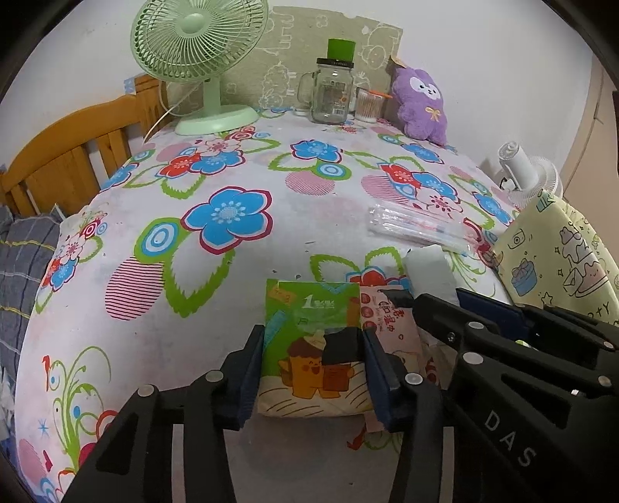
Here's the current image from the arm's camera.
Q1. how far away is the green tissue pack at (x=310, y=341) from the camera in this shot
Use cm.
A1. About 10.5 centimetres.

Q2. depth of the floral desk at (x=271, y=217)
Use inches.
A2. It's about 7.9 inches away.

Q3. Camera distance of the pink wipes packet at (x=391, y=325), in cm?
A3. It's roughly 13.5 centimetres from the lens.

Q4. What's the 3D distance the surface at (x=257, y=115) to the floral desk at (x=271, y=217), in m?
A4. 0.354 metres

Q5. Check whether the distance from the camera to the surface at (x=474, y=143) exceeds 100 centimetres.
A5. No.

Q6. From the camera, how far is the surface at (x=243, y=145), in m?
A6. About 0.305 metres.

